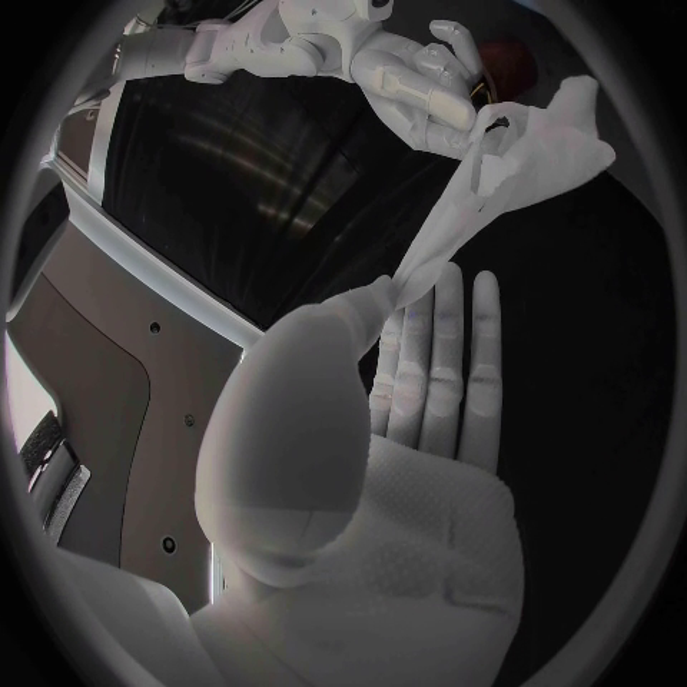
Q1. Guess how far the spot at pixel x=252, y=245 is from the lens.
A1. About 1093 mm.

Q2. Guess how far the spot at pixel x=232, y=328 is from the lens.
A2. About 1244 mm.

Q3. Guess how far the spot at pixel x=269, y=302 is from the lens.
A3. About 1356 mm.

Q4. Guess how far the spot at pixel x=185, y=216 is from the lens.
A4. About 880 mm.

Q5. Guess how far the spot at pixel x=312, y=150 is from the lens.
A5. About 820 mm.

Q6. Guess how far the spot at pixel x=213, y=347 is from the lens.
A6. About 1100 mm.

